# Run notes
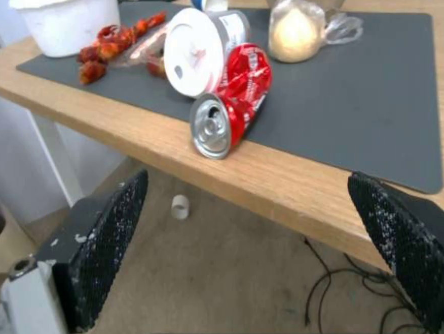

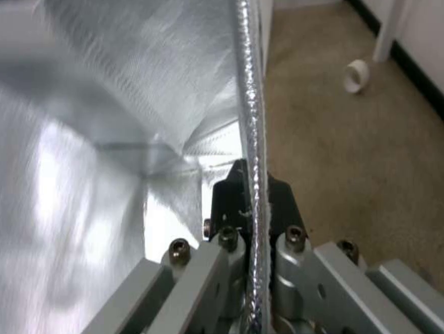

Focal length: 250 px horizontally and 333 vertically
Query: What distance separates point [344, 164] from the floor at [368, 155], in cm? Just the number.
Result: 8.5
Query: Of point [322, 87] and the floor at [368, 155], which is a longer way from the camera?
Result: point [322, 87]
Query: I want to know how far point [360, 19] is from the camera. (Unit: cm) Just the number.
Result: 114.9
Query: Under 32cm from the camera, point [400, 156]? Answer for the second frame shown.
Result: No
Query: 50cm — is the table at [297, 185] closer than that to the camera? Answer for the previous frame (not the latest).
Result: Yes
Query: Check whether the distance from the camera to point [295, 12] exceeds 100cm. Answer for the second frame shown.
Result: Yes
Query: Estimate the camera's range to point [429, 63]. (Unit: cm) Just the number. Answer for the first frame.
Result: 31.8
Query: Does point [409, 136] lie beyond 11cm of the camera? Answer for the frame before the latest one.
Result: Yes
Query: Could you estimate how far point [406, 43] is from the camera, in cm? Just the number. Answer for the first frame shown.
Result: 36.8
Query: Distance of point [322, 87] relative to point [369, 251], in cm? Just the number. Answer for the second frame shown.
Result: 50.8
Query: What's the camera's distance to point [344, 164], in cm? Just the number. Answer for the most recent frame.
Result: 75.2
